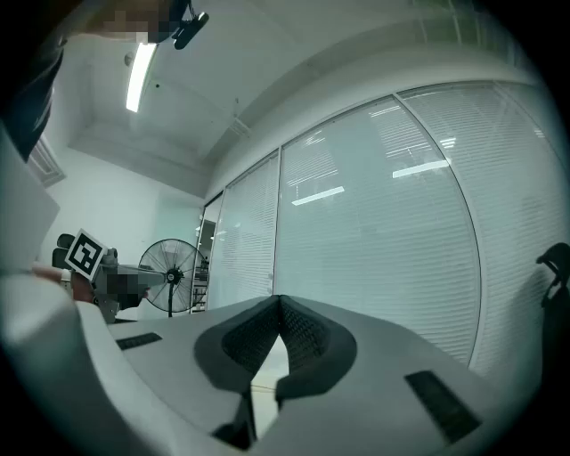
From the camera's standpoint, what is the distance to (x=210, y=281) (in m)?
1.427

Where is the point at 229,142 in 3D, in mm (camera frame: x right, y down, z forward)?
(-1001, -1521, 2076)

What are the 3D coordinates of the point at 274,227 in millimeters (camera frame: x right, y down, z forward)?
(-75, 5, 962)

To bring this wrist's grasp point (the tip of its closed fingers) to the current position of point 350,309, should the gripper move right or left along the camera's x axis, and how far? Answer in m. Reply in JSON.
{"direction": "right", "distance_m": 0.305}

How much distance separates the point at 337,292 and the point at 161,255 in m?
1.558

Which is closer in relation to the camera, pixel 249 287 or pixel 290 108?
pixel 249 287

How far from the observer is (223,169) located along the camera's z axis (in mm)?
2038

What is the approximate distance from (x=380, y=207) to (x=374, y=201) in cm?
4.1

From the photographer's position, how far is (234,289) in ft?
3.565

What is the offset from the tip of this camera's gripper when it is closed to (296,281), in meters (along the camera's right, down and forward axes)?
(0.070, 0.266, 0.639)

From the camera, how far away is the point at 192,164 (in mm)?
2286

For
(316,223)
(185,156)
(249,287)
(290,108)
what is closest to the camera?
(316,223)

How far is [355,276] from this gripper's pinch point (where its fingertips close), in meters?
0.583

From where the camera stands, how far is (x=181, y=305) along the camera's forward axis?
43.26 inches

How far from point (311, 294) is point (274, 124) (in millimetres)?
1790

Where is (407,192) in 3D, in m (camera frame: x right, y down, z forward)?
(0.563, -0.157, 0.483)

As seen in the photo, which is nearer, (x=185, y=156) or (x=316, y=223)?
(x=316, y=223)

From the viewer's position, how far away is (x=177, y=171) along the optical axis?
2074 mm

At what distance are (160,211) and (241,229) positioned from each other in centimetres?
180.5

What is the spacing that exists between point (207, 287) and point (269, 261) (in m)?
1.112

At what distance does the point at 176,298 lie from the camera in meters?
1.089

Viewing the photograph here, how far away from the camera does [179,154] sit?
6.892ft

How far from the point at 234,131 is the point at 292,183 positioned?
159.1 cm

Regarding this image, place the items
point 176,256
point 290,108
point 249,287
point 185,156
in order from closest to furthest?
point 249,287 → point 176,256 → point 290,108 → point 185,156

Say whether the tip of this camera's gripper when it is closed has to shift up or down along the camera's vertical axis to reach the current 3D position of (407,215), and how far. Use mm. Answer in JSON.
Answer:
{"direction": "up", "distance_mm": 101}

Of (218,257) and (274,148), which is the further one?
(218,257)

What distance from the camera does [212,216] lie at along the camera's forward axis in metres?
2.366
